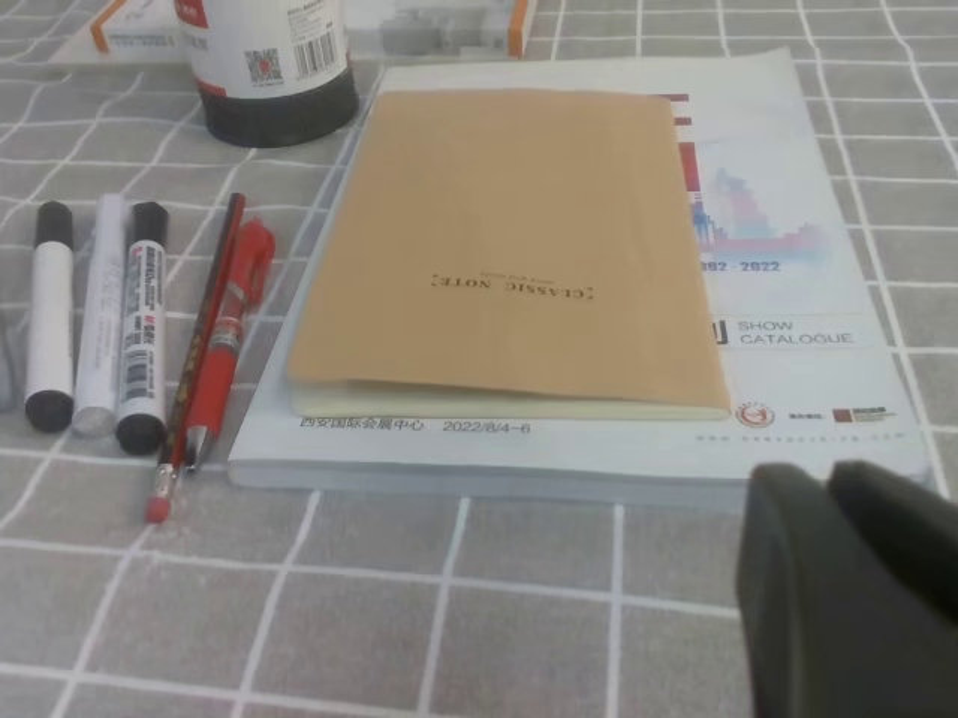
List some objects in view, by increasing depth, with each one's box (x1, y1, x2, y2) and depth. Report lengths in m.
- white catalogue book: [229, 51, 928, 506]; 0.294 m
- whiteboard marker: [115, 202, 168, 455]; 0.304 m
- whiteboard marker: [72, 194, 127, 437]; 0.316 m
- whiteboard marker: [24, 202, 73, 432]; 0.328 m
- brown notebook: [287, 90, 729, 417]; 0.331 m
- red pen: [186, 220, 275, 471]; 0.376 m
- white black cylindrical container: [175, 0, 358, 148]; 0.433 m

